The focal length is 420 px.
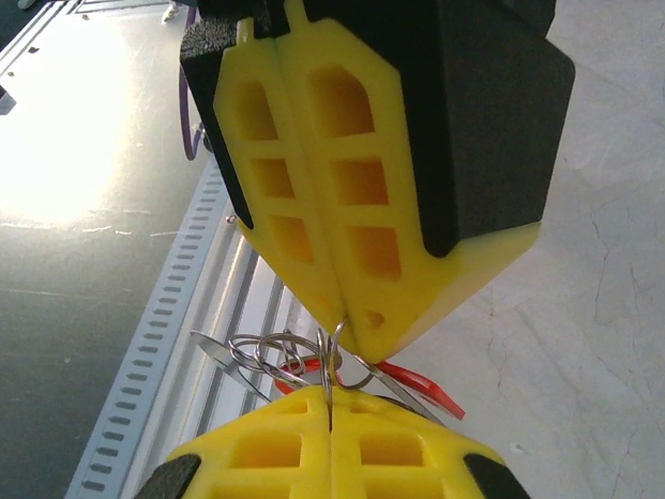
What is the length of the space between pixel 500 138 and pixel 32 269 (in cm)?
47.0

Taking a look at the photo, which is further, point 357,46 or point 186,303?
point 186,303

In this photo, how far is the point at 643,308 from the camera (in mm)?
289

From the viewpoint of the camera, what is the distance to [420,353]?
29.7 centimetres

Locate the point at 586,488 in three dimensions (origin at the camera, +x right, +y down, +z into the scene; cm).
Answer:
(14.5, 13.7, 24.0)

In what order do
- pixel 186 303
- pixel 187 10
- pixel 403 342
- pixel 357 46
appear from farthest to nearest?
1. pixel 187 10
2. pixel 186 303
3. pixel 403 342
4. pixel 357 46

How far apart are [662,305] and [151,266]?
402 mm

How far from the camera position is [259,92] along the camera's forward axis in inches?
2.79

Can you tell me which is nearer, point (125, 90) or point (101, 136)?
point (101, 136)

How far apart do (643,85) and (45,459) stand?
0.60 metres

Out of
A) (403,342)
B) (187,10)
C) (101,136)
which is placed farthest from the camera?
(187,10)

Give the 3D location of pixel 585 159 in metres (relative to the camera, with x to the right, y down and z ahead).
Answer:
(0.218, -0.078, 0.365)

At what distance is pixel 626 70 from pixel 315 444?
497mm

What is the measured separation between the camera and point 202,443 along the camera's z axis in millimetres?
67

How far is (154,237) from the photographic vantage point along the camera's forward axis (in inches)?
15.74

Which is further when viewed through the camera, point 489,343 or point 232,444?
point 489,343

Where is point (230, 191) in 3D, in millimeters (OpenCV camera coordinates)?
(-21, -12, 86)

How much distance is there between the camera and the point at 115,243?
404 millimetres

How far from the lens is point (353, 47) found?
5.3 cm

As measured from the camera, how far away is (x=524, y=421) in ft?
0.86

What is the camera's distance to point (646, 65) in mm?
413

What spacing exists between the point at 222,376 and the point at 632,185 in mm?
359

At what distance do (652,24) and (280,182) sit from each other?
0.55 m
